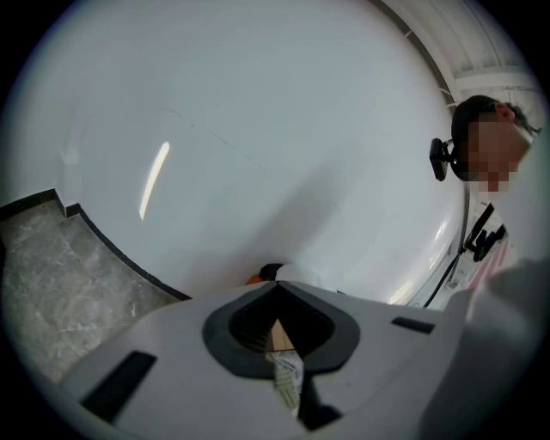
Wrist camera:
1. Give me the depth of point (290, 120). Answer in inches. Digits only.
15.2
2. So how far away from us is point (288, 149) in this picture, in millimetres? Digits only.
420
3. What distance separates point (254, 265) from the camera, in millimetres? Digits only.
567
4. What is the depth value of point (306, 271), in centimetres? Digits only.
52.6
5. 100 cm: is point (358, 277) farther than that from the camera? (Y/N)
N.
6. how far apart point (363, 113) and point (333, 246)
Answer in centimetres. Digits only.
61.1
